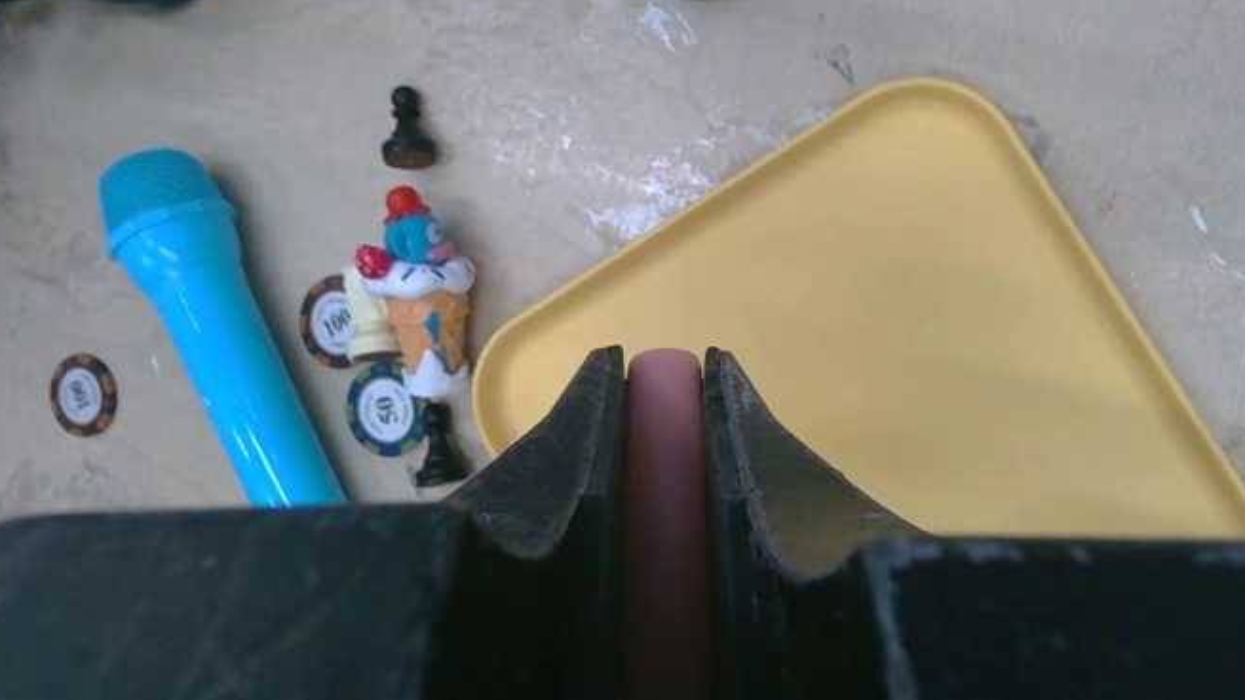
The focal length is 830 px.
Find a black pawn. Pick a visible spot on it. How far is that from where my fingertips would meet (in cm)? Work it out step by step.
Where the fingertips would meet: pixel (664, 415), depth ≈ 14.8 cm
Black pawn: pixel (409, 147), depth ≈ 32.3 cm
Ahead = object depth - fingertip depth = 32.3 - 14.8 = 17.5 cm
Right of the fingertips ≈ -10.2 cm
Down from the fingertips ≈ -7.3 cm
Total distance = sqrt(ahead^2 + right^2 + down^2) = sqrt(17.5^2 + (-10.2)^2 + (-7.3)^2) = 21.5 cm
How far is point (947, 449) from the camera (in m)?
0.28
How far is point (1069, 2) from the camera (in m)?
0.27
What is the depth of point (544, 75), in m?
0.32
